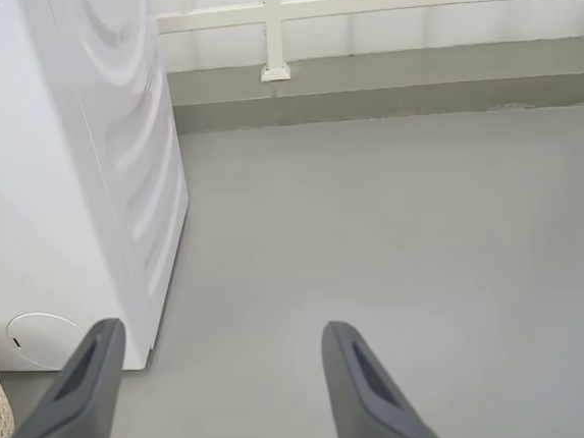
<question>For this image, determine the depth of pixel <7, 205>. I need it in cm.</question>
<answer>45.5 cm</answer>
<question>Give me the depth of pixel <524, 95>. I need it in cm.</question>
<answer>125.6 cm</answer>
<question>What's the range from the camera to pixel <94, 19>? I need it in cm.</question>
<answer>50.3 cm</answer>
